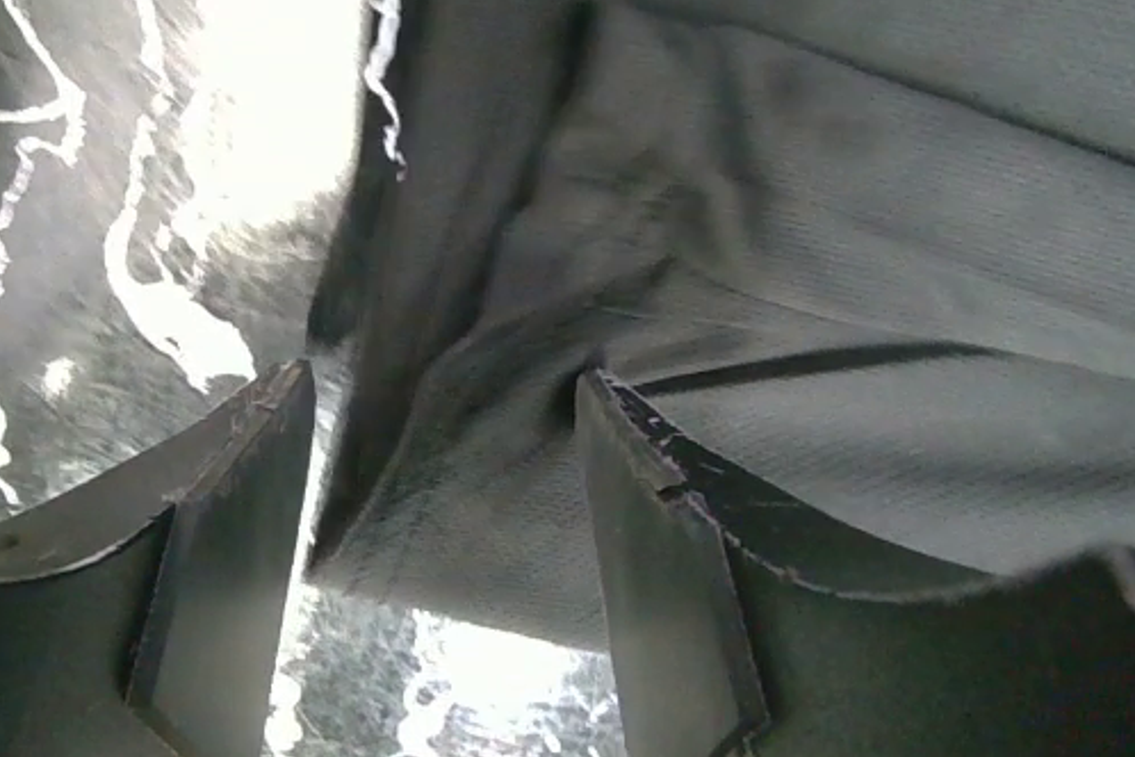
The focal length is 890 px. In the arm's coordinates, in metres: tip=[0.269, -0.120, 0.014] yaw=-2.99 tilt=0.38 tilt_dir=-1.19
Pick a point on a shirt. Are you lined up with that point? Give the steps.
Shirt: pixel (817, 183)
Spot straight below the gripper: (444, 391)
Error right in the image ≈ 0.053 m
Error up in the image ≈ 0.041 m
Image right, in the arm's axes = (cos(yaw), sin(yaw)) = (cos(-2.99), sin(-2.99)) = (-0.989, -0.151)
Image up, in the arm's axes = (-sin(yaw), cos(yaw)) = (0.151, -0.989)
Move = error right × image right + error up × image up = 0.053 × (-0.989, -0.151) + 0.041 × (0.151, -0.989) = (-0.046, -0.049) m
Goal = tip + move = (0.269, -0.120) + (-0.046, -0.049) = (0.223, -0.169) m
Distance to move = √((-0.046)² + (-0.049)²) = 0.067 m
Lined up (within 0.02 m)? 0.067 ≥ 0.02, so no
